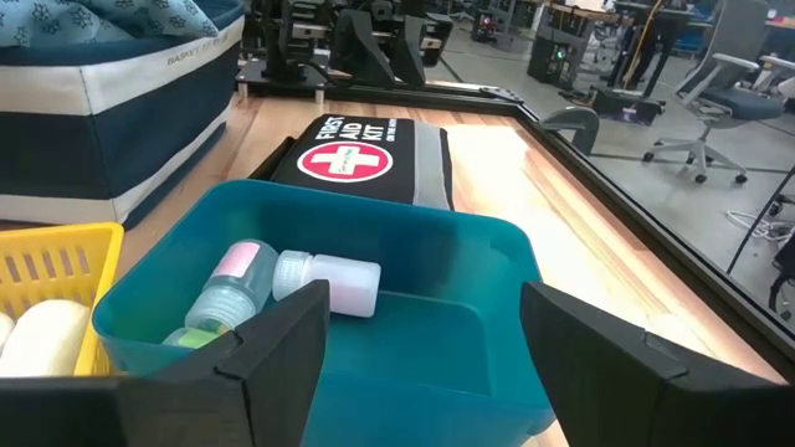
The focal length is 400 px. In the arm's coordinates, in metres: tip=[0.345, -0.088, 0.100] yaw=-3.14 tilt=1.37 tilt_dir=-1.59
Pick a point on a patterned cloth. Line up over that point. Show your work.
Patterned cloth: pixel (40, 22)
Going straight down, the gripper lands: below the picture
Error right in the picture ≈ -0.194 m
Error up in the picture ≈ 0.138 m
Picture right, in the arm's axes = (cos(yaw), sin(yaw)) = (cos(-3.14), sin(-3.14)) = (-1.000, -0.002)
Picture up, in the arm's axes = (-sin(yaw), cos(yaw)) = (0.002, -1.000)
Move = error right · picture right + error up · picture up = -0.194 · (-1.000, -0.002) + 0.138 · (0.002, -1.000) = (0.194, -0.138) m
New position = tip + move = (0.345, -0.088) + (0.194, -0.138) = (0.539, -0.226) m
Distance to move = √(0.194² + (-0.138)²) = 0.238 m
Lined up before moving (within 0.02 m)? 0.238 ≥ 0.02, so no
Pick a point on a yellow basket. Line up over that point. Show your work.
Yellow basket: pixel (59, 260)
Going straight down, the gripper lands: below the picture
Error right in the picture ≈ -0.172 m
Error up in the picture ≈ 0.078 m
Picture right, in the arm's axes = (cos(yaw), sin(yaw)) = (cos(-3.14), sin(-3.14)) = (-1.000, -0.002)
Picture up, in the arm's axes = (-sin(yaw), cos(yaw)) = (0.002, -1.000)
Move = error right · picture right + error up · picture up = -0.172 · (-1.000, -0.002) + 0.078 · (0.002, -1.000) = (0.172, -0.078) m
New position = tip + move = (0.345, -0.088) + (0.172, -0.078) = (0.517, -0.166) m
Distance to move = √(0.172² + (-0.078)²) = 0.189 m
Lined up before moving (within 0.02 m)? 0.189 ≥ 0.02, so no
